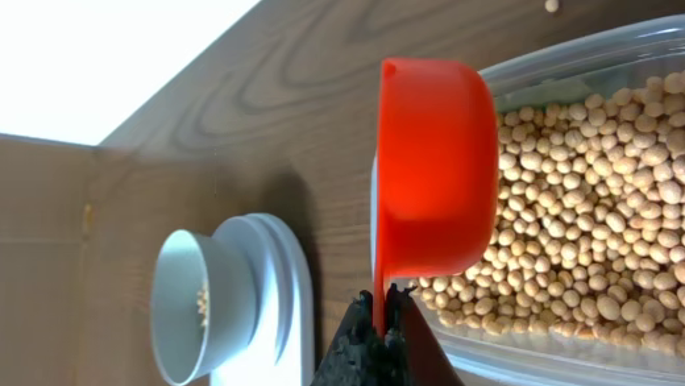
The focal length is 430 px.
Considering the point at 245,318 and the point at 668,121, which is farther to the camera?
the point at 245,318

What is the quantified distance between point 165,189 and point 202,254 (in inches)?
14.32

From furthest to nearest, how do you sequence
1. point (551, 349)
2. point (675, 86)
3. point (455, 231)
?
point (551, 349)
point (675, 86)
point (455, 231)

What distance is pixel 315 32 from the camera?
15.14 inches

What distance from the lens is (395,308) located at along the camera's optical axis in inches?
3.37

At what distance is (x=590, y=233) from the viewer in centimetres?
15.7

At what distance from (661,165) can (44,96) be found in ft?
2.931

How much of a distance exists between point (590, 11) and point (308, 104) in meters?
0.236

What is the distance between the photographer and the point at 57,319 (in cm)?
95.2

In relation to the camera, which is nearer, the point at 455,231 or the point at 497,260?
the point at 455,231

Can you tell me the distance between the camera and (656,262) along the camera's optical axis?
5.70 inches

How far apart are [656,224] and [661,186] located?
0.014 meters

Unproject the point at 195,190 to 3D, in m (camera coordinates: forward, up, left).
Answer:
(0.559, 0.004, 0.186)

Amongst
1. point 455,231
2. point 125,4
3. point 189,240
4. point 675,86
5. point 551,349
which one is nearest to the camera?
point 455,231

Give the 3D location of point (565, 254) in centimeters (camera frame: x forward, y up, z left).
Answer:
(15.8, -2.4, -8.5)

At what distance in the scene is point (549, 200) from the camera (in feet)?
0.527

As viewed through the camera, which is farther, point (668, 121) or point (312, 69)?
point (312, 69)

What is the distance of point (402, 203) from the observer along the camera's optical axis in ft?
0.300

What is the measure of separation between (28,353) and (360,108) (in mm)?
960

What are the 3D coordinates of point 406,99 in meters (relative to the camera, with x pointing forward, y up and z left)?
(0.096, 0.021, -0.015)

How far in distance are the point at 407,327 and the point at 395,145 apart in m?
0.037

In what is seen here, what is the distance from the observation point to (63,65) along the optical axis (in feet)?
2.114

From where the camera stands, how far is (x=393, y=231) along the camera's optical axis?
0.304 feet
